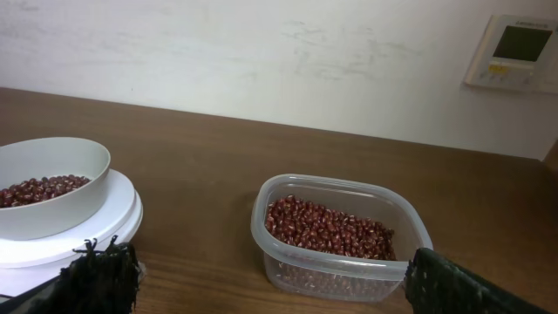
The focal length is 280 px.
What's nearer the camera in this picture, the spot at pixel [258, 91] or the spot at pixel [208, 243]? Use a full sentence.

Between the spot at pixel [258, 91] and the spot at pixel [208, 243], the one closer to the camera is the spot at pixel [208, 243].

Which object lies further away from the lens, the spot at pixel [74, 167] or the spot at pixel [345, 282]? Use a full sentence.

Seen from the camera, of the spot at pixel [74, 167] and the spot at pixel [345, 282] the further one is the spot at pixel [74, 167].

For this image, determine the depth of the spot at pixel [469, 78]. Use a full sentence.

The distance from the camera to the spot at pixel [469, 78] comes out to 0.544 m.

How far would I have to move to get from the spot at pixel [469, 78] to the spot at pixel [74, 167] in a straight line? Reply in plain English.

Straight-line distance, the spot at pixel [469, 78] to the spot at pixel [74, 167]: 0.665 m.

Going by depth from the camera, is the spot at pixel [369, 187] the nearer one relative to the spot at pixel [230, 100]? Answer yes or no.

Yes.

